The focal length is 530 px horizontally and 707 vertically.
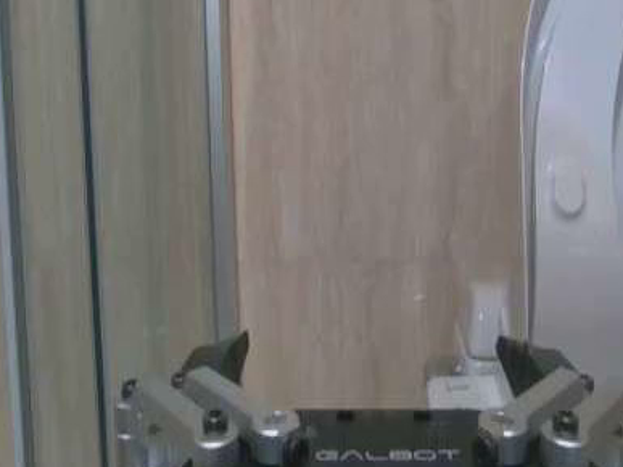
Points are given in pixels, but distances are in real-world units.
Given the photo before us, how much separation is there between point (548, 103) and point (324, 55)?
1.363 feet

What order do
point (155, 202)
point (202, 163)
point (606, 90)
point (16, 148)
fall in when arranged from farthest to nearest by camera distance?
point (202, 163)
point (155, 202)
point (606, 90)
point (16, 148)

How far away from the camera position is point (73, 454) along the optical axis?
1.624 feet

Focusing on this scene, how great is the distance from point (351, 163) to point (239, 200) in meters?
0.192

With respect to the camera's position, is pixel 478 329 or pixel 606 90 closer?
pixel 606 90

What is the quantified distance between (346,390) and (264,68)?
421mm

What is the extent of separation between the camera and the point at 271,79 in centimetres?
86.3

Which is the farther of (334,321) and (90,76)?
(334,321)

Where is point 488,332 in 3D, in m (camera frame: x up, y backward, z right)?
(-0.101, -0.705, 0.243)

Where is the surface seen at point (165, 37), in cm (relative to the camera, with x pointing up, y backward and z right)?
(19.0, -67.5, -18.8)

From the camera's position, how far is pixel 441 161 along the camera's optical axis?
833 millimetres

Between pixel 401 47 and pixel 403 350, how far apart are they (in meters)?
0.371

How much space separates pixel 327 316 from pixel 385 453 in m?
0.753

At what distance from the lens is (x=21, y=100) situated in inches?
16.42

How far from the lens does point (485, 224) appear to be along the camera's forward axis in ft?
2.749

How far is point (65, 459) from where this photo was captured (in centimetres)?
48.7

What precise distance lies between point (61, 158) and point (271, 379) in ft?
1.654

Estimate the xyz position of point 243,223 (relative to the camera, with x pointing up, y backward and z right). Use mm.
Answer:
(15, -874, -111)

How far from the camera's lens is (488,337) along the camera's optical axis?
0.704 metres

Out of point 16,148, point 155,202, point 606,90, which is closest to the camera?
point 16,148

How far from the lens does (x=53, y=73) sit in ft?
1.452

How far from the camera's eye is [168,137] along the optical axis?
695 mm

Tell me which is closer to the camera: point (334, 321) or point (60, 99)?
point (60, 99)
